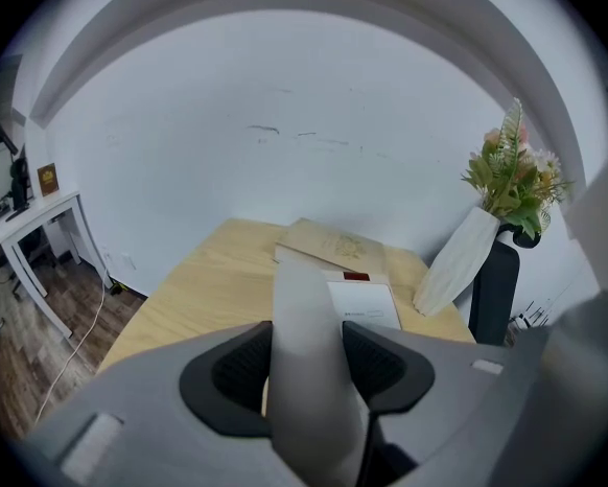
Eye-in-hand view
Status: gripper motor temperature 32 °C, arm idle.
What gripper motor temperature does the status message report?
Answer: The gripper motor temperature is reported as 32 °C.
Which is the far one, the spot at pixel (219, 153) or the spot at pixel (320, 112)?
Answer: The spot at pixel (219, 153)
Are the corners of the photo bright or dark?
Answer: Dark
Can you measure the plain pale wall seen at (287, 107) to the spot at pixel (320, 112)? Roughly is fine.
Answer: About 8 cm
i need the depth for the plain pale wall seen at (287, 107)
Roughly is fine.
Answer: About 31 cm
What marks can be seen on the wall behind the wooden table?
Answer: The wall has a few dark scuffs or scratches on it.
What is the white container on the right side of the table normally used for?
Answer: Holding flowers
